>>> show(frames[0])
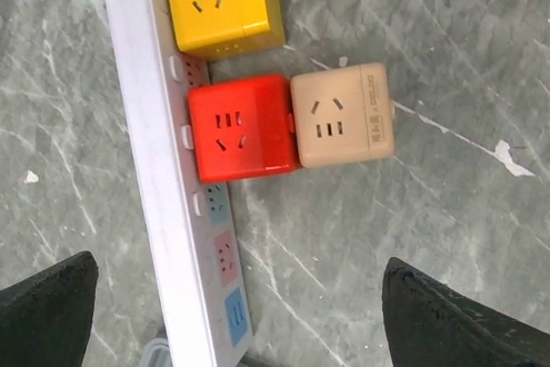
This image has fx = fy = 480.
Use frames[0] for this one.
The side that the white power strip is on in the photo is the left.
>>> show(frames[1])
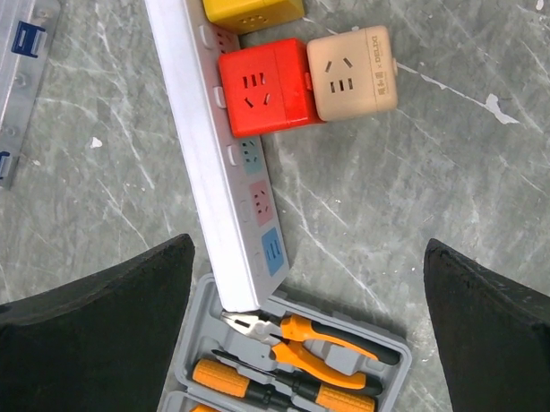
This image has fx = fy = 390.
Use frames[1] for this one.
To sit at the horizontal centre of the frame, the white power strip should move right.
